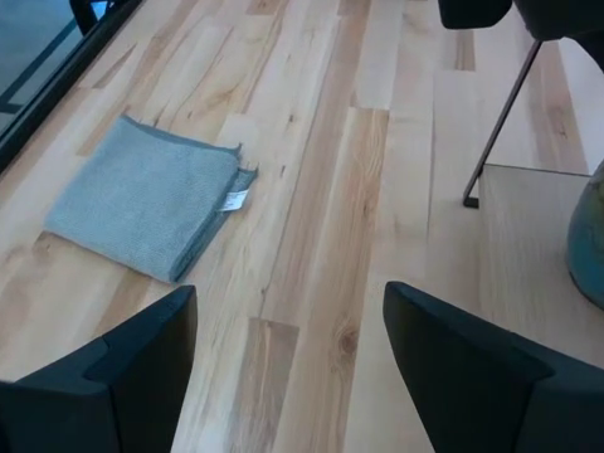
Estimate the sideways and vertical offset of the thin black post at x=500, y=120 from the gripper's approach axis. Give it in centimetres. Shift 17.3 centimetres right and 3.1 centimetres up.
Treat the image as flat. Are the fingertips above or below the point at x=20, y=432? The fingertips appear above the point at x=20, y=432 in the image.
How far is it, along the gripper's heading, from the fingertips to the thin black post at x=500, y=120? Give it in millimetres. Looks like 212 millimetres.
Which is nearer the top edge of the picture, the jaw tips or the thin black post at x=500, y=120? The thin black post at x=500, y=120 is closer to the top edge than the jaw tips.
